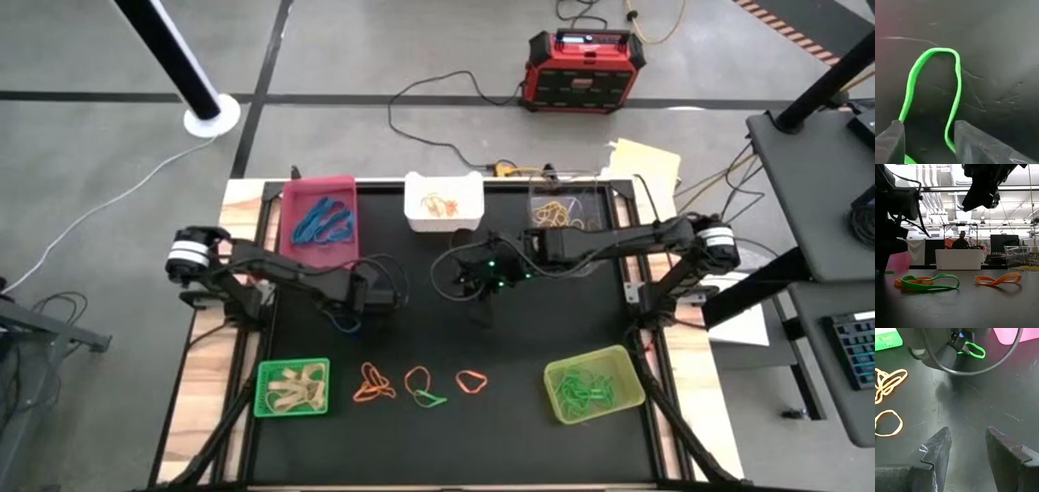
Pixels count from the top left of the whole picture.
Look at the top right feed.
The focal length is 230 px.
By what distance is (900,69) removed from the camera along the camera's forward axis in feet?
0.375

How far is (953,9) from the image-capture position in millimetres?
112

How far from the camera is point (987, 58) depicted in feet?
0.370

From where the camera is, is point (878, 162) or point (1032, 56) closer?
point (878, 162)

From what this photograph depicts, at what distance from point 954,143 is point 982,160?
40 millimetres

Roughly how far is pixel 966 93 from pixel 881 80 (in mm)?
44

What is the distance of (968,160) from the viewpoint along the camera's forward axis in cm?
8.9

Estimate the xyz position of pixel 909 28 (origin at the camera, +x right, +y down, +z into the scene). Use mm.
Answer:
(-24, -27, 113)

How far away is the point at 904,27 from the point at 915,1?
1.4cm

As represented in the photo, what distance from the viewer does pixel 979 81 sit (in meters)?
0.114

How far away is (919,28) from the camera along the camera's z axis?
4.45 inches

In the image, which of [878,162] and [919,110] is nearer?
[878,162]

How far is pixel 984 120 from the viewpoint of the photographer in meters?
0.114

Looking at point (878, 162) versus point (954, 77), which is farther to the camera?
point (954, 77)

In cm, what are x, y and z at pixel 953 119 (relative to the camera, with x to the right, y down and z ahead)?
(-0.2, 1.9, 11.5)

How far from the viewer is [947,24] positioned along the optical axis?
11.3 cm

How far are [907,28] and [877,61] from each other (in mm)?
23
